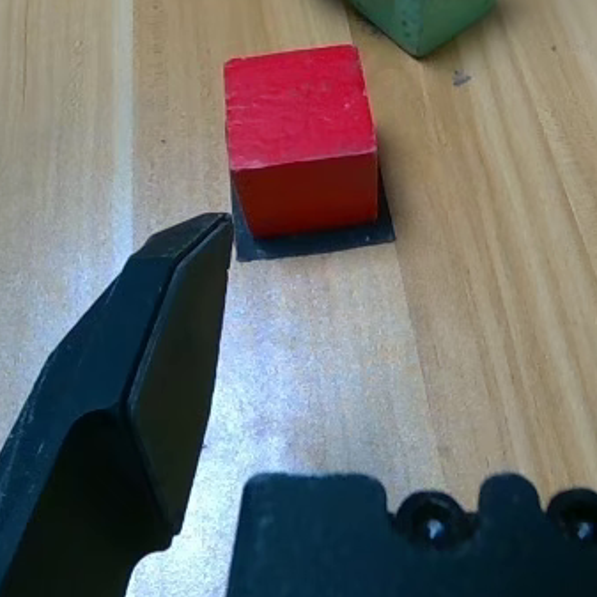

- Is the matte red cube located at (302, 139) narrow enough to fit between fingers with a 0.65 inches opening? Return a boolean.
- false
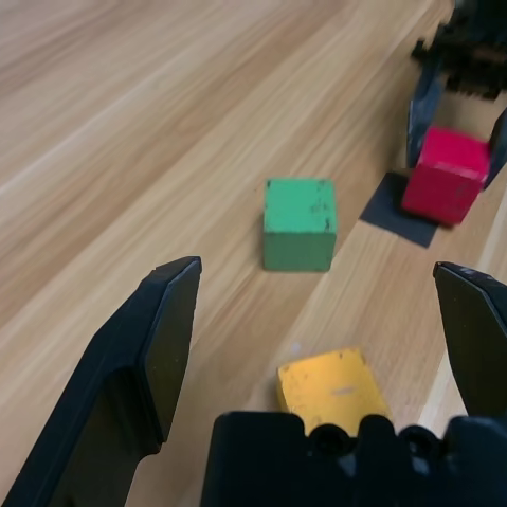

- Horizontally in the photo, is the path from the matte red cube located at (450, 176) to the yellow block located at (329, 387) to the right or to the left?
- left
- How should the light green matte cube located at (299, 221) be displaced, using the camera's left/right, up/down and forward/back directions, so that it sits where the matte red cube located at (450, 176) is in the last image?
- right: 3.4 inches, up: 1.1 inches and forward: 0.7 inches
